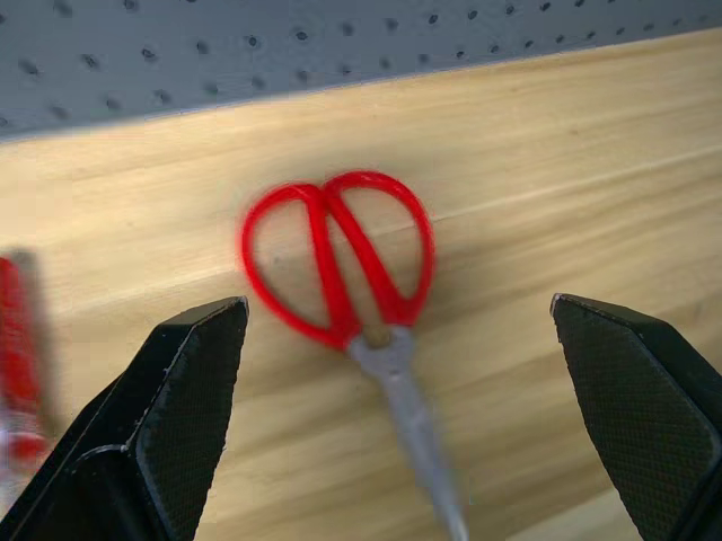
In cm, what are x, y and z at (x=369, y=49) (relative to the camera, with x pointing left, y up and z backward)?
(-0.7, 12.5, -24.6)

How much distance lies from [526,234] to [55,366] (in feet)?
0.750

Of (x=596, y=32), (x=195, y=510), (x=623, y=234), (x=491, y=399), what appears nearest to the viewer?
(x=195, y=510)

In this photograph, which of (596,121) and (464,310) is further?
(596,121)

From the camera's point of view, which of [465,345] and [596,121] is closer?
[465,345]

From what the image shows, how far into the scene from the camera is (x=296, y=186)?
0.219 metres

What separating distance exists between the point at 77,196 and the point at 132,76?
0.065 metres

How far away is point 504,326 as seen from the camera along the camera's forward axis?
21.3cm

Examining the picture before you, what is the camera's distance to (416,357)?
20.2cm

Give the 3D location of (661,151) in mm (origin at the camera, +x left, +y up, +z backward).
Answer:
(-190, 76, -275)

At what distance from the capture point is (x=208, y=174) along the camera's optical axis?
0.229 m

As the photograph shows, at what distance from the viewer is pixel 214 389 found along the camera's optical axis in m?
0.082

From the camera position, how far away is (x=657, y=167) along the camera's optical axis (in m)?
0.269

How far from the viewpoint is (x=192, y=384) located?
7.2cm

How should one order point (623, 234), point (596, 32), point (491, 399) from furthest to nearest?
point (596, 32), point (623, 234), point (491, 399)

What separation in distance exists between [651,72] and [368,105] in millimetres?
207

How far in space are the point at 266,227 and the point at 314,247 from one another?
1.08 inches

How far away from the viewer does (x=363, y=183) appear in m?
0.228

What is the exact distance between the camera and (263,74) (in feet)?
0.782

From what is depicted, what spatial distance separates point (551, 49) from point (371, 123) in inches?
5.60

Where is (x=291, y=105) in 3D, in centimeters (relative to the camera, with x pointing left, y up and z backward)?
(3.8, 9.7, -25.5)

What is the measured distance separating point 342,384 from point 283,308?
0.042 m
